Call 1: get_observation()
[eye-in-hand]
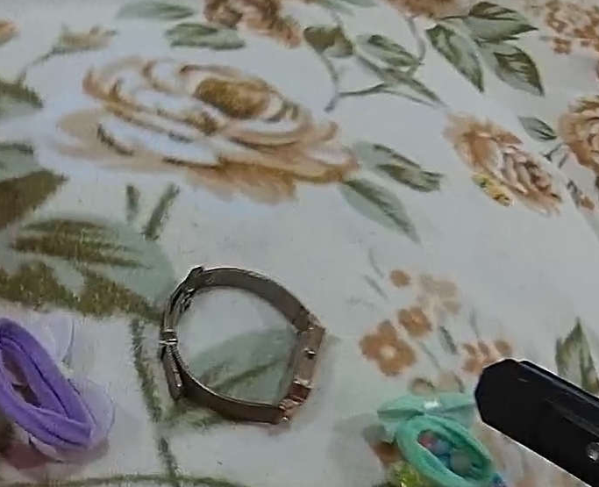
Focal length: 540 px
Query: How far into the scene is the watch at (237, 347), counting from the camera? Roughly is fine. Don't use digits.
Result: nineteen centimetres
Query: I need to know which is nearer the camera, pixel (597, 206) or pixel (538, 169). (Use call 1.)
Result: pixel (538, 169)
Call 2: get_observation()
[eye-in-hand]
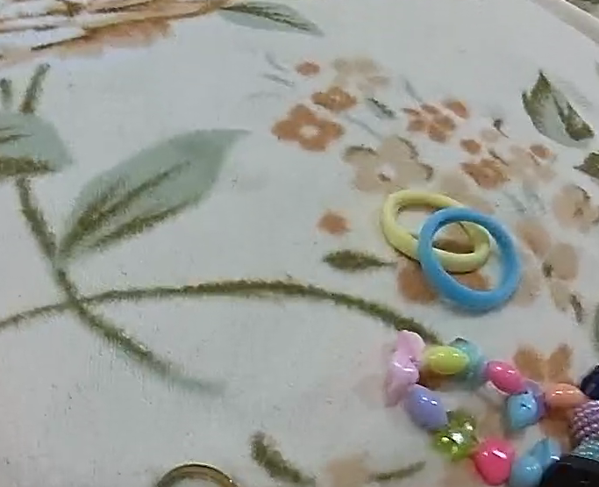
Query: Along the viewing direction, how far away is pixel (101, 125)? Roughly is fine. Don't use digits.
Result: nineteen centimetres
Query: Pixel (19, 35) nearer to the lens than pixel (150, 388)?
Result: no
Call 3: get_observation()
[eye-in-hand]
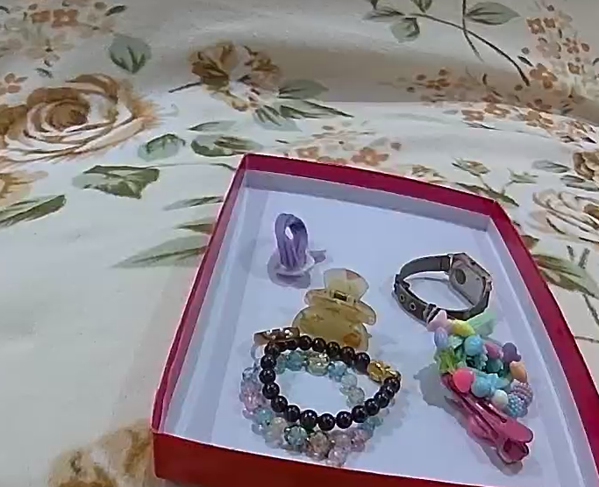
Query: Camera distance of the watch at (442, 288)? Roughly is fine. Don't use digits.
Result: thirty-five centimetres
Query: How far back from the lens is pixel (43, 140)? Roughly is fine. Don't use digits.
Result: fifty-one centimetres
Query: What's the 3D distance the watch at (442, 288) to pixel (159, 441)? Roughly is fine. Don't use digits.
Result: twenty-two centimetres
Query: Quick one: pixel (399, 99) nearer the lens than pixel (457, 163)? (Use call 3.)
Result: no
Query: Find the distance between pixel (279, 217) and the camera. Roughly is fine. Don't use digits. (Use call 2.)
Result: eighteen centimetres
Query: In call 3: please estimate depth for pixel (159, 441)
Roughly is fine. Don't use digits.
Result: eighteen centimetres
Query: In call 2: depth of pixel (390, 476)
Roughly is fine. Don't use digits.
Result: twelve centimetres
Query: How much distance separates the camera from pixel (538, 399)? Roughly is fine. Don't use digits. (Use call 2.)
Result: fourteen centimetres
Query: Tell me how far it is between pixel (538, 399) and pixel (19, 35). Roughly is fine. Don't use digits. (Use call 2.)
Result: twenty-six centimetres
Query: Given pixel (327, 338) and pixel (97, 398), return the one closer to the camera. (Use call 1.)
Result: pixel (97, 398)
